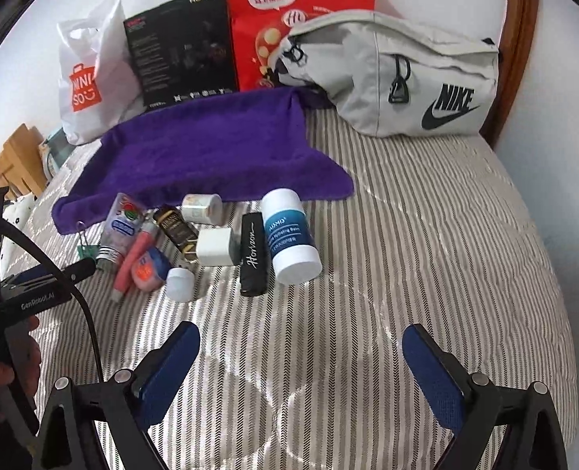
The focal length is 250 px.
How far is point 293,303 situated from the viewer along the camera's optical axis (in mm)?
187

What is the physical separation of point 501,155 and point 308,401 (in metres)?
0.661

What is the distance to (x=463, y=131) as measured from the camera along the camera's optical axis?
32.1 centimetres

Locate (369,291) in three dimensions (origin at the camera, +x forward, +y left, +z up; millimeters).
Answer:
(190, -64, -45)

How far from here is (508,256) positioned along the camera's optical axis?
19.8cm

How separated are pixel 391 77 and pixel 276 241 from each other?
0.244 m

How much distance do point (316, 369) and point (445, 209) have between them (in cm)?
21.5

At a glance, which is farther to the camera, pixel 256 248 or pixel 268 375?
pixel 256 248

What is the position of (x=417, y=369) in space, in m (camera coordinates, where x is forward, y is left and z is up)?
(0.084, -0.054, -0.056)

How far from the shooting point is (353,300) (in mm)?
186

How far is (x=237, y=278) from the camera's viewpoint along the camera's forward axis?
0.204 m

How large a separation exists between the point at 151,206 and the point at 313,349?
22.5cm

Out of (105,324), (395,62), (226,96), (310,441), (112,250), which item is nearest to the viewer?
(310,441)

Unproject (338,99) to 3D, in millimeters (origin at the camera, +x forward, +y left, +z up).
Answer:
(313, -67, 195)

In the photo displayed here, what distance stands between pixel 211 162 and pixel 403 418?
32.6 centimetres

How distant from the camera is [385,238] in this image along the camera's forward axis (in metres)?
0.218

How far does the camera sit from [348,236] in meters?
0.222

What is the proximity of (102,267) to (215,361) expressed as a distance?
0.512 ft

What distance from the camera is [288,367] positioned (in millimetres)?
157

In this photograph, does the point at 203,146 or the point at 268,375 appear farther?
the point at 203,146

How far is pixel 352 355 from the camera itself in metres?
0.160

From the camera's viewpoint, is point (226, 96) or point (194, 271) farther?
point (226, 96)

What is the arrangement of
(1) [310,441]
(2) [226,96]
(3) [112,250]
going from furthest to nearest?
(2) [226,96] > (3) [112,250] > (1) [310,441]
